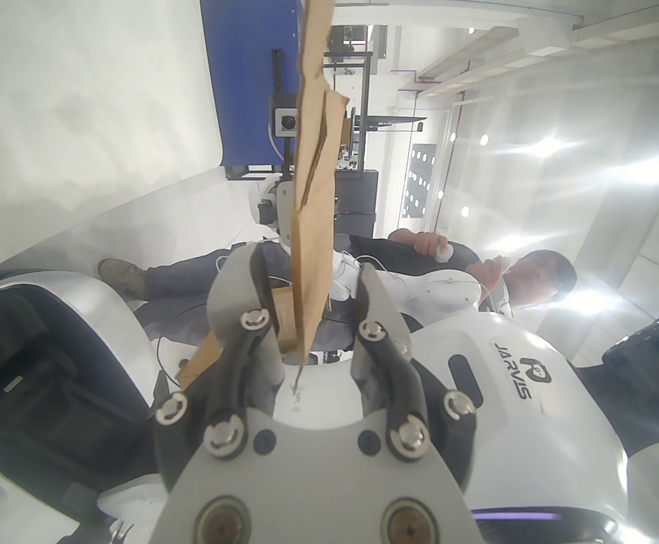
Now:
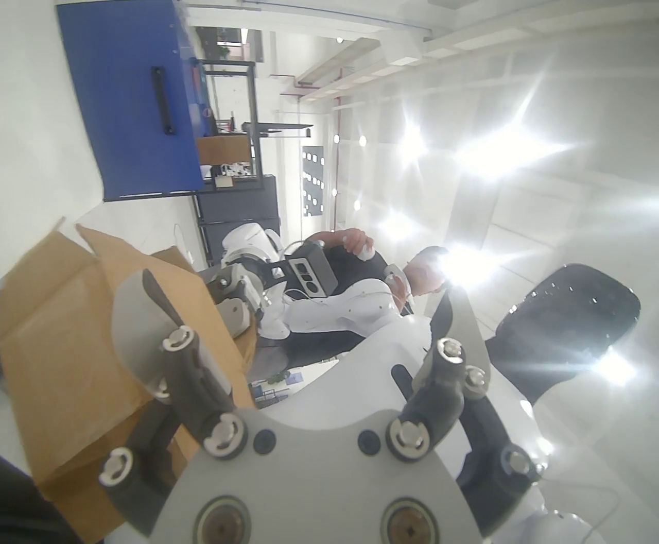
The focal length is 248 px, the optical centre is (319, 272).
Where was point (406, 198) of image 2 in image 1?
[530, 208]
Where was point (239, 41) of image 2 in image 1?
[364, 39]
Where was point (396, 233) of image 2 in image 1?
[509, 248]
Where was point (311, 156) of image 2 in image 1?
[420, 155]
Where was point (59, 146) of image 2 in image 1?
[193, 111]
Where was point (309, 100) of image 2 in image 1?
[428, 95]
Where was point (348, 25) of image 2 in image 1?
[483, 14]
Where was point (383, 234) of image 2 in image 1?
[493, 247]
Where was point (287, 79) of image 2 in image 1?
[407, 74]
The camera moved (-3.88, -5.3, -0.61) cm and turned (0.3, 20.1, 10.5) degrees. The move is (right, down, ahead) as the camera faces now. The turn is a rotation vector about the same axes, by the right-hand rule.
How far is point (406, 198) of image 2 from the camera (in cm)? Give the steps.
In image 1: (530, 208)
Lens distortion: too large to triangulate
Estimated depth ≈ 564.1 cm
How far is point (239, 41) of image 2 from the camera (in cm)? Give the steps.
In image 1: (364, 39)
Lens distortion: too large to triangulate
Estimated depth ≈ 537.5 cm
